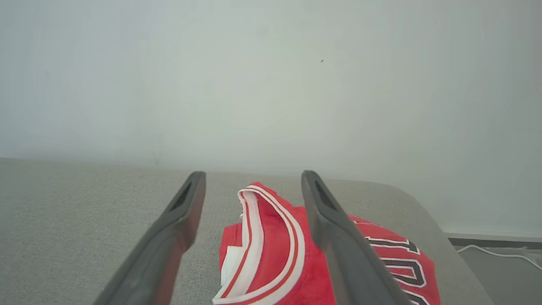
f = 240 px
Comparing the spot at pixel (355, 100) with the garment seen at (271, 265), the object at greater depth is the spot at pixel (355, 100).
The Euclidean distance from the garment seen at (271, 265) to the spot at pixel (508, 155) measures 28.1 inches.
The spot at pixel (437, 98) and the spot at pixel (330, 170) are 11.3 inches apart.
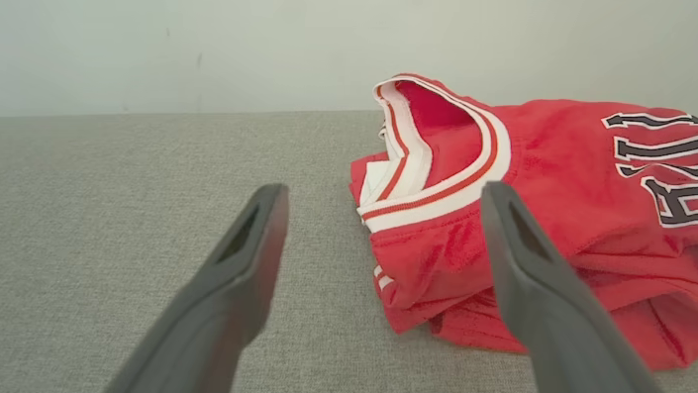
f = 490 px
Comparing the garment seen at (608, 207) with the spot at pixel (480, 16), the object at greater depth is the spot at pixel (480, 16).
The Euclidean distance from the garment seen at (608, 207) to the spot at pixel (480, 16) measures 16.3 inches.
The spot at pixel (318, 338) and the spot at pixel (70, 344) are 4.9 inches apart.
